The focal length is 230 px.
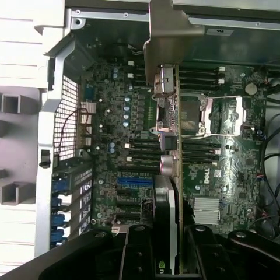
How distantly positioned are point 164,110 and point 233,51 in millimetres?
136

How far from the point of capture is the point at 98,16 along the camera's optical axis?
24.1 cm

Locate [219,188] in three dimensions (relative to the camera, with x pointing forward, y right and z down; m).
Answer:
(0.382, 0.135, 0.083)

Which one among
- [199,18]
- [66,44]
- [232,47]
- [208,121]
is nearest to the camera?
[199,18]

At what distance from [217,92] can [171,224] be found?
0.307 meters

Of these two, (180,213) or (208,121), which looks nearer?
(180,213)

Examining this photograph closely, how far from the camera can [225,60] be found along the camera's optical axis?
14.25 inches

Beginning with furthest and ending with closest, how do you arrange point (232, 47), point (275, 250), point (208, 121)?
point (208, 121), point (232, 47), point (275, 250)

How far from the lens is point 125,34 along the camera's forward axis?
11.26 inches

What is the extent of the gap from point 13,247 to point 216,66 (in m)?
0.483

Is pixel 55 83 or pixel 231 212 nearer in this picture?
pixel 55 83

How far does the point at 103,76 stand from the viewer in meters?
0.391

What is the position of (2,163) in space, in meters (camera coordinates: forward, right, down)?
(0.423, -0.246, 0.042)

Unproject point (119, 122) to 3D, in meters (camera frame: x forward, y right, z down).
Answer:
(0.391, -0.033, -0.029)

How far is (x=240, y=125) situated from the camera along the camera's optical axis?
330 mm

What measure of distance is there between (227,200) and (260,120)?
0.148m

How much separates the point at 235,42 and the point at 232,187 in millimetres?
230

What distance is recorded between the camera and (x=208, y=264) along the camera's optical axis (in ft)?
0.250

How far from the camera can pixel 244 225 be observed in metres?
0.381

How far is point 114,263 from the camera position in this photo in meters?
0.097

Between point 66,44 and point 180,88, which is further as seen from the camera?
point 180,88

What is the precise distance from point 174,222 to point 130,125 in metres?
0.280

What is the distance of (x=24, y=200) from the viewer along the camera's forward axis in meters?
0.399
